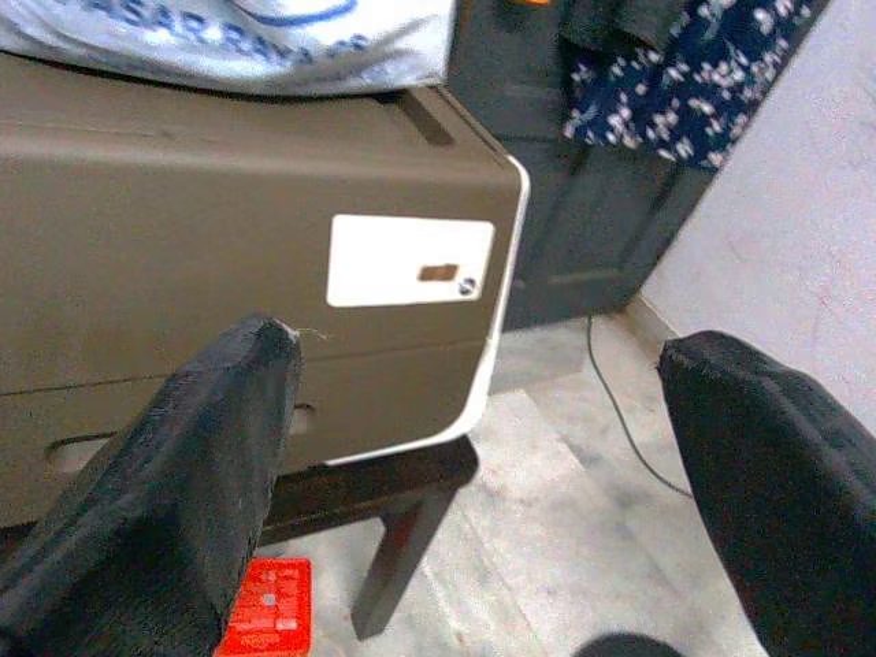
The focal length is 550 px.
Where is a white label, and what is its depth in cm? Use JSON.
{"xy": [388, 260], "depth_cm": 30.4}
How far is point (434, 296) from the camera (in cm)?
33.1
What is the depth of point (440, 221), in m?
0.310
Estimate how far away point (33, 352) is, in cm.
24.3
